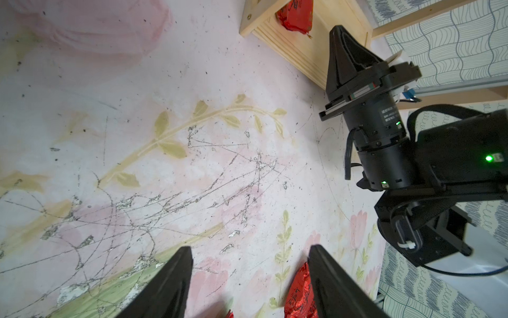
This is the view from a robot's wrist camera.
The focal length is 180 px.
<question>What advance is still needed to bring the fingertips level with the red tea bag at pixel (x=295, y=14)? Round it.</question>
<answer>0.21 metres</answer>
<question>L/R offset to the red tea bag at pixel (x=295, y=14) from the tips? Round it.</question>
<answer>Right: 0.06 metres</answer>
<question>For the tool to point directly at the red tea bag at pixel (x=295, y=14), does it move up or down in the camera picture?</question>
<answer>Up</answer>
